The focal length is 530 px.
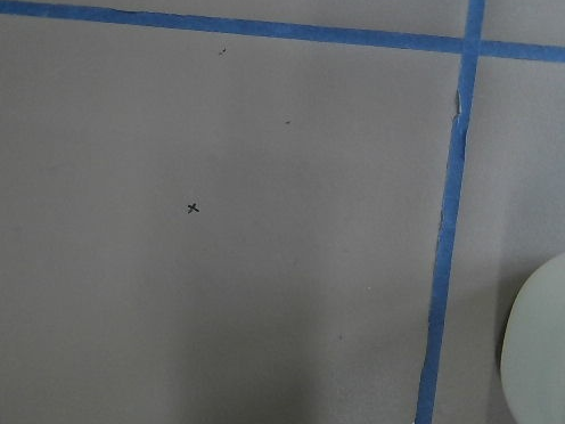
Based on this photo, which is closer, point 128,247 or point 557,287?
point 557,287

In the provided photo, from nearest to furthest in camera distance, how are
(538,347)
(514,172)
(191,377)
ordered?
(538,347) < (514,172) < (191,377)

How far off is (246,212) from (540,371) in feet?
0.63

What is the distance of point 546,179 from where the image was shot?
0.33m

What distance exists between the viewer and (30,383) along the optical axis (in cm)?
36.7

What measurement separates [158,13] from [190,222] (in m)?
0.14

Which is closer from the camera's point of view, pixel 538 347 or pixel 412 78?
pixel 538 347

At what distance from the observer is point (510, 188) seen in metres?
0.33

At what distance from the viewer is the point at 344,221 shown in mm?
345

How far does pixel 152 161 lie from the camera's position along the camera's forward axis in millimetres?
358

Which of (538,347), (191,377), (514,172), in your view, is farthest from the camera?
(191,377)

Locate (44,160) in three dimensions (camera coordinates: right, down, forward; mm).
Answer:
(-166, -36, 365)

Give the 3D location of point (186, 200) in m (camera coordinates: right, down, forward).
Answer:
(-0.065, -0.008, 0.355)

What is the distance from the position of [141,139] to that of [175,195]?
4.5cm

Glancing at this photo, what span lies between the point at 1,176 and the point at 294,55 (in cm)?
22.2

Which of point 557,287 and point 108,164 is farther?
point 108,164

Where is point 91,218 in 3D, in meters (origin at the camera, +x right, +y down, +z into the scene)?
(-0.132, 0.004, 0.362)

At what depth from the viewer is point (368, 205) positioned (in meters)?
0.34

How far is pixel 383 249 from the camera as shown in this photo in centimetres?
34.2

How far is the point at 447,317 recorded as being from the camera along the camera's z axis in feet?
1.11

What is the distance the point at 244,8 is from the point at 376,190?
0.15 m

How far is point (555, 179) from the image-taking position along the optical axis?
1.088ft

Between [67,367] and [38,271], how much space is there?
69 millimetres
